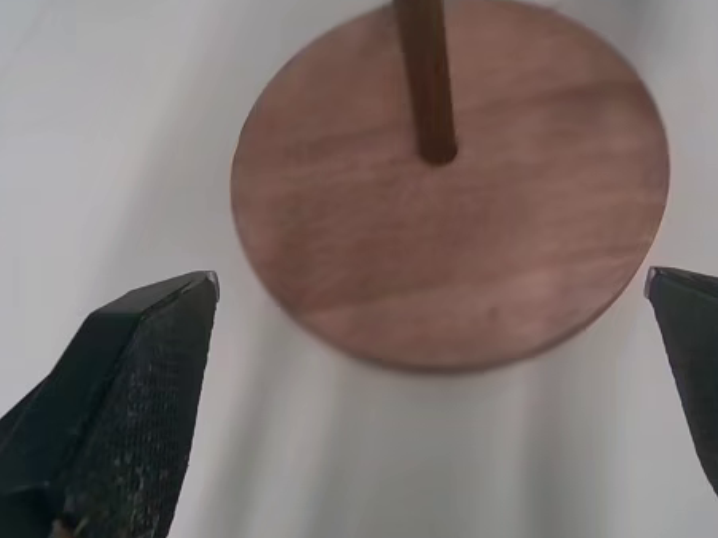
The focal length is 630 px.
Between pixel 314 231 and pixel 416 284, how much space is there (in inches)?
1.51

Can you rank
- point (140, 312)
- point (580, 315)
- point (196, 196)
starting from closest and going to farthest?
point (140, 312) < point (580, 315) < point (196, 196)

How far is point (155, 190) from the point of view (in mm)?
236

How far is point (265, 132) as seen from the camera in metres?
0.222

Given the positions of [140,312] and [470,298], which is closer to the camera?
[140,312]

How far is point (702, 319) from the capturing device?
0.280 feet

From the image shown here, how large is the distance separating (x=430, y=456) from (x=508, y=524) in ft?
0.088

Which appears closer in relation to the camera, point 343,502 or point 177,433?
point 177,433

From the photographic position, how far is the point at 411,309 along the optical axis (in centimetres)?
18.6

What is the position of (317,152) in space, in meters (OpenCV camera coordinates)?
(-0.014, -0.040, 0.214)

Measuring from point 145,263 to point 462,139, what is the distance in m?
0.118

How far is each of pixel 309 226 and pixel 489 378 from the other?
73mm

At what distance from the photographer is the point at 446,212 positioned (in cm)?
19.5

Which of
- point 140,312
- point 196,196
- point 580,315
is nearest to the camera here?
point 140,312

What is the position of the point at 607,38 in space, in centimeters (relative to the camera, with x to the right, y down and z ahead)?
(8.9, -8.3, 21.6)

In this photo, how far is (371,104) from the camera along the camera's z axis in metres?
0.216

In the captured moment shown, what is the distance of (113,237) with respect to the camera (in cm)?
23.2

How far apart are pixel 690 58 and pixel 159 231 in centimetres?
19.5

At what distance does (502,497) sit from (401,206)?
9.0cm

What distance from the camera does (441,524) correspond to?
17.0 centimetres

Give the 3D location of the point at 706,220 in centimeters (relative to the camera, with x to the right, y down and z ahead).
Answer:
(10.5, -1.5, 18.4)

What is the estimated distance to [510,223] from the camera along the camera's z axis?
18.8 cm
